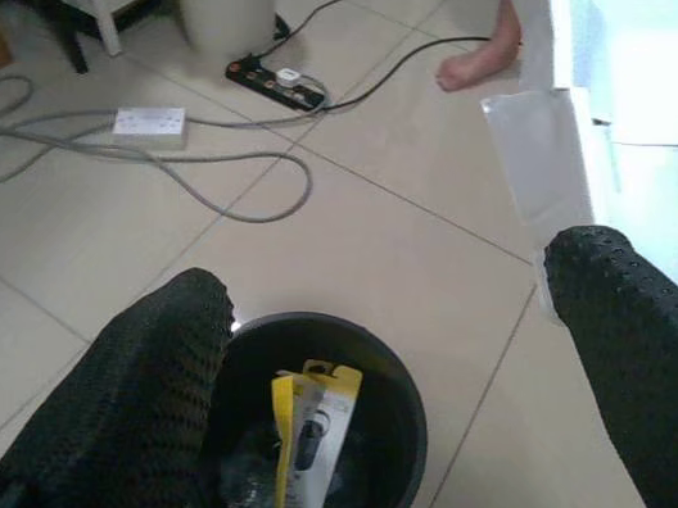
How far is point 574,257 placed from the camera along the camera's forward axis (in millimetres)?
91

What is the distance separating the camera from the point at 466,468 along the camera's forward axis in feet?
2.53

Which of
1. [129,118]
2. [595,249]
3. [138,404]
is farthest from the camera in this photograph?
[129,118]

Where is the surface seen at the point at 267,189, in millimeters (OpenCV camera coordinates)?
(-139, -128, 1023)

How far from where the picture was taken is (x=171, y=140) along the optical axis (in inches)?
41.21

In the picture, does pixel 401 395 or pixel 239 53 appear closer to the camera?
pixel 401 395

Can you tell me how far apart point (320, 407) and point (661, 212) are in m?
0.52

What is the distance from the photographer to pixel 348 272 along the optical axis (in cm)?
93.3

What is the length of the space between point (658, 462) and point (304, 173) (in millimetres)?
1012

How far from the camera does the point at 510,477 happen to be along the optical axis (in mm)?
769

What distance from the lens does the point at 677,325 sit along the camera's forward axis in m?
0.07

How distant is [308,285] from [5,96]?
780 millimetres

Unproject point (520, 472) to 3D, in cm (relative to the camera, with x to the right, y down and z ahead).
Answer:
(27.1, 32.6, 77.4)

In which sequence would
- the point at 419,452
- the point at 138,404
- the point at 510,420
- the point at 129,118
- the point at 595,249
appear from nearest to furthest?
the point at 138,404 < the point at 595,249 < the point at 419,452 < the point at 510,420 < the point at 129,118

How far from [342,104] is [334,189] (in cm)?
25.5

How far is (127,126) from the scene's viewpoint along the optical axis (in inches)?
40.70

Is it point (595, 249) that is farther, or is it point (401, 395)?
point (401, 395)

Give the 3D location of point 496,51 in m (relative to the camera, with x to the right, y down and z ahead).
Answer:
(0.381, -0.491, 1.243)

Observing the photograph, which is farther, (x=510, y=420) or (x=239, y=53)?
(x=239, y=53)

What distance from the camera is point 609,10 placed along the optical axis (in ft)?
0.59

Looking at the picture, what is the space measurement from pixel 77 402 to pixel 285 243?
0.90 metres

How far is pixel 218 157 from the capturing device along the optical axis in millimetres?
1059

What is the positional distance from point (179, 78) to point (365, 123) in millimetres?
436
